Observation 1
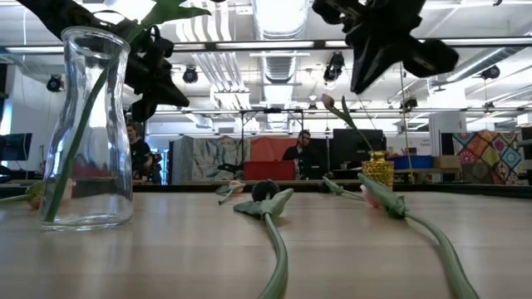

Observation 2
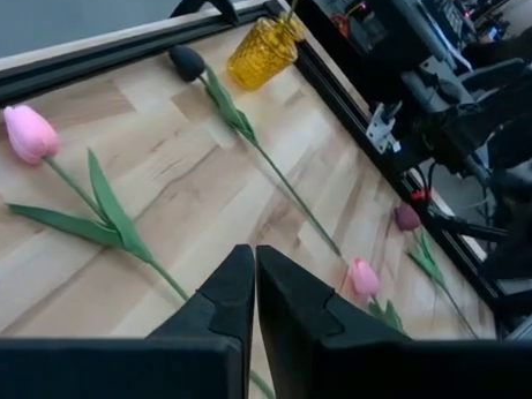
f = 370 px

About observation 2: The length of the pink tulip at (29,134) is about 4 centimetres.
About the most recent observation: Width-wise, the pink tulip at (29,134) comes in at 3 centimetres.
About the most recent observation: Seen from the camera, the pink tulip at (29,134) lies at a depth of 27 centimetres.
